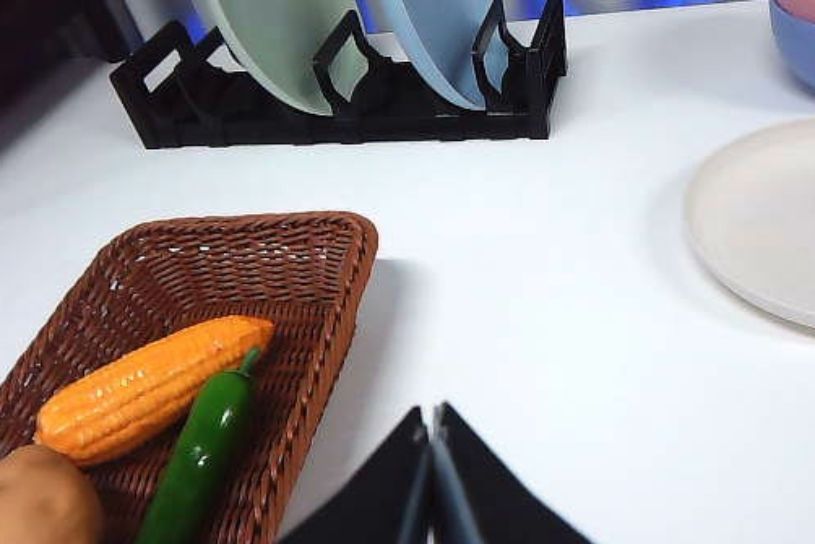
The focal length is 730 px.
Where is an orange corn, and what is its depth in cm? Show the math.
Location: (132, 398)
Opposite edges: (137, 351), (175, 421)
Size in the image = √((175 - 137)² + (421 - 351)²) = 80 px
True size ≈ 4.4 cm
Distance = focal length · true size / size in the image = 730 · 4.4 / 80 = 40.2 cm
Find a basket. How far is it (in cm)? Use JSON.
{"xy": [294, 270], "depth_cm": 47.9}
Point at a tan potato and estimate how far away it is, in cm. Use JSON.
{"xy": [26, 525], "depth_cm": 32.4}
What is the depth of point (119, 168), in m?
0.70
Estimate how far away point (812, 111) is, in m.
0.56
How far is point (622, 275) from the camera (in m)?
0.47
